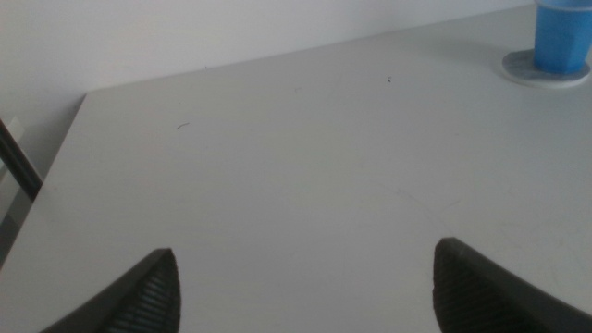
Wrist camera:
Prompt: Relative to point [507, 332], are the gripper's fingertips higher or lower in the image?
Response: higher

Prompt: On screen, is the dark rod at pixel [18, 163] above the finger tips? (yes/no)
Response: yes

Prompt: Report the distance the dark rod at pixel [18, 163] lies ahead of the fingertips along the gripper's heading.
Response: 28.4 centimetres

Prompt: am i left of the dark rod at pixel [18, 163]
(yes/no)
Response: no

